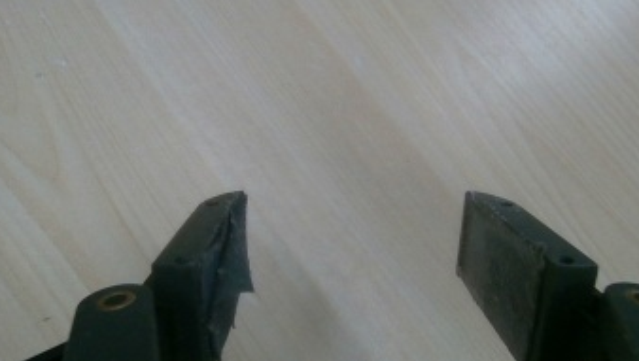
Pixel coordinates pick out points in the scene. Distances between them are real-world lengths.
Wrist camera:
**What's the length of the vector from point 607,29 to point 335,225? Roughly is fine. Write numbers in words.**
seven inches

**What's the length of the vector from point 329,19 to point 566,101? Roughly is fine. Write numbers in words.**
five inches

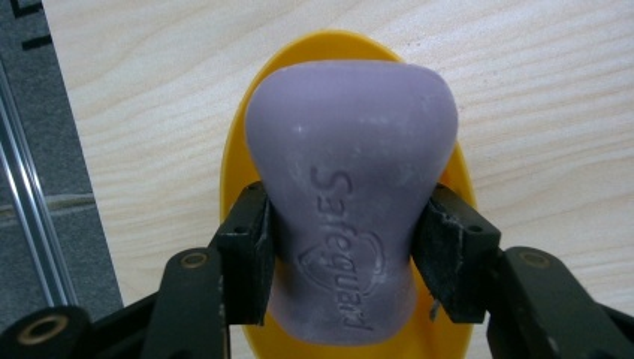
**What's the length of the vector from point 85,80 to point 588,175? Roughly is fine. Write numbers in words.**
nine inches

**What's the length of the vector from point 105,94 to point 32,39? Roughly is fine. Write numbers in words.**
thirty-two inches

